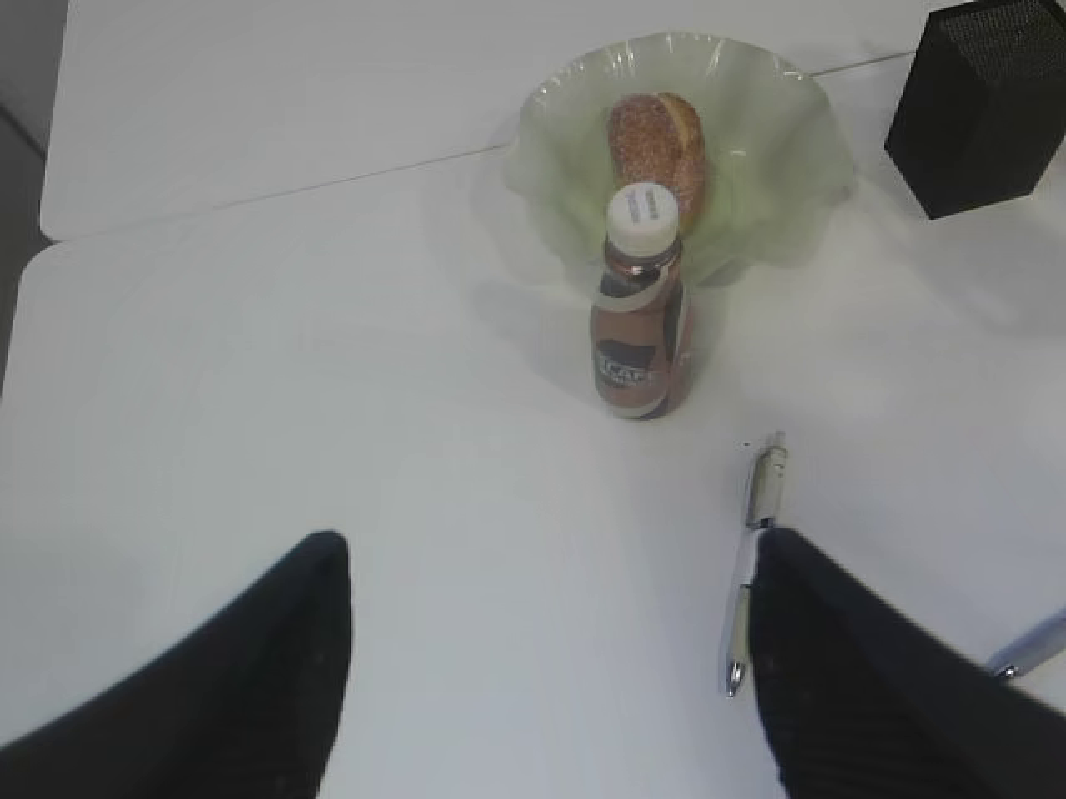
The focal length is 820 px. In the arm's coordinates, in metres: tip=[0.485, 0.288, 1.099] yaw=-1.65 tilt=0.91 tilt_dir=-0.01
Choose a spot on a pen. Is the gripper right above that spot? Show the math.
Pen: at (768, 470)
Spot straight below the gripper: (598, 781)
Error right in the picture ≈ 0.100 m
Error up in the picture ≈ 0.154 m
Picture right, in the arm's axes = (cos(yaw), sin(yaw)) = (cos(-1.65), sin(-1.65)) = (-0.079, -0.997)
Picture up, in the arm's axes = (-sin(yaw), cos(yaw)) = (0.997, -0.079)
Move = error right × picture right + error up × picture up = 0.100 × (-0.079, -0.997) + 0.154 × (0.997, -0.079) = (0.146, -0.112) m
New position = tip + move = (0.485, 0.288) + (0.146, -0.112) = (0.631, 0.176) m
Distance to move = √(0.146² + (-0.112)²) = 0.184 m
Lined up (within 0.02 m)? 0.184 ≥ 0.02, so no
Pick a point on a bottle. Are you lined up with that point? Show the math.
Bottle: at (642, 320)
Spot straight below the gripper: (598, 781)
Error right in the picture ≈ 0.031 m
Error up in the picture ≈ 0.196 m
Picture right, in the arm's axes = (cos(yaw), sin(yaw)) = (cos(-1.65), sin(-1.65)) = (-0.079, -0.997)
Picture up, in the arm's axes = (-sin(yaw), cos(yaw)) = (0.997, -0.079)
Move = error right × picture right + error up × picture up = 0.031 × (-0.079, -0.997) + 0.196 × (0.997, -0.079) = (0.193, -0.046) m
New position = tip + move = (0.485, 0.288) + (0.193, -0.046) = (0.678, 0.242) m
Distance to move = √(0.193² + (-0.046)²) = 0.198 m
Lined up (within 0.02 m)? 0.198 ≥ 0.02, so no
